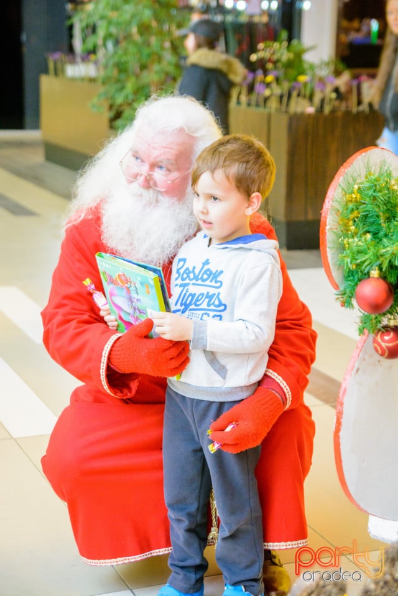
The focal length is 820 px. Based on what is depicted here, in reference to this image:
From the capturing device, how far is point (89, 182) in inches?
98.7

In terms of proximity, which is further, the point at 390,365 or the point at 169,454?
the point at 169,454

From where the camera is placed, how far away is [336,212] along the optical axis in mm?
1728

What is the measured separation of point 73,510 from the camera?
2186 millimetres

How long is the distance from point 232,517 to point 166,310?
0.53 metres

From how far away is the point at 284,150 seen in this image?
6.56 metres

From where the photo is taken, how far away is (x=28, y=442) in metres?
3.17

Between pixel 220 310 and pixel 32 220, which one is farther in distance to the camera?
pixel 32 220

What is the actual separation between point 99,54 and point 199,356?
334 inches

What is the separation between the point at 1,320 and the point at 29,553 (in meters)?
2.41

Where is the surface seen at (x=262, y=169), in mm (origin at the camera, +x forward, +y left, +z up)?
(1970, -152, 307)

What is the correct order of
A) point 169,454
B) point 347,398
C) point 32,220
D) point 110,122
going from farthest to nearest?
1. point 110,122
2. point 32,220
3. point 169,454
4. point 347,398

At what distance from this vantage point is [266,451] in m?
2.16

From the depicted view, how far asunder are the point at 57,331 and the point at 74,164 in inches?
321

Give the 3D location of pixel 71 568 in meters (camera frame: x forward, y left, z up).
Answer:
(2.38, 0.37, -0.78)

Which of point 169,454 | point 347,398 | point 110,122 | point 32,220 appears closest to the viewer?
point 347,398

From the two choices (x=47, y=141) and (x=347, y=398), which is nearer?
(x=347, y=398)

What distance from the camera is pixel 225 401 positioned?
1988mm

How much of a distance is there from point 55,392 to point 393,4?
143 inches

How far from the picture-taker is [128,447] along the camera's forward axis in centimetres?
220

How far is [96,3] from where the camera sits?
9.32 m

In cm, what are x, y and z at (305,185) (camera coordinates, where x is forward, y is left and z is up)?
(663, -86, 91)

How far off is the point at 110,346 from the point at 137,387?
26 cm
